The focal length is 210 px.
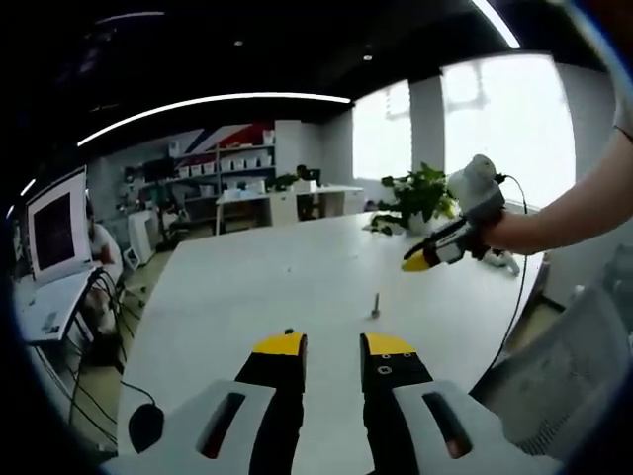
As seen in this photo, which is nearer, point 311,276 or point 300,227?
point 311,276

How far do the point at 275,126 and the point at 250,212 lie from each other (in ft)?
8.475

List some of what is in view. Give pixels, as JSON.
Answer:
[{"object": "outstretched bare forearm", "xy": [569, 213]}]

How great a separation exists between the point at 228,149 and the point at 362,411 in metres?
5.838

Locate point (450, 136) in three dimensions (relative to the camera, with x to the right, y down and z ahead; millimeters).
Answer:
(1600, -1415, 2197)

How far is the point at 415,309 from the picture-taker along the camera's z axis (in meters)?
0.456

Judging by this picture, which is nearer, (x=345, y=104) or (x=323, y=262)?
(x=323, y=262)

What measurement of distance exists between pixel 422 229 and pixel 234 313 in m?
0.923

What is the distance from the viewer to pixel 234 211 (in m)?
4.627

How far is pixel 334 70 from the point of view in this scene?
2903mm

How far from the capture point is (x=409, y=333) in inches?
14.99

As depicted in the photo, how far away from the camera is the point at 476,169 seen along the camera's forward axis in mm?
200

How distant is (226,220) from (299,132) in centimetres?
321.0

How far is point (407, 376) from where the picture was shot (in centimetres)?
7.0

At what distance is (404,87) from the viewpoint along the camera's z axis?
2.710 m

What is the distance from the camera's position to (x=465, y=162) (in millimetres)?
2122

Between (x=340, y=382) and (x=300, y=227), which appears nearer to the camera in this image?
(x=340, y=382)

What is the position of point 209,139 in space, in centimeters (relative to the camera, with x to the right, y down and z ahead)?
(-328.2, -280.5, 449.6)
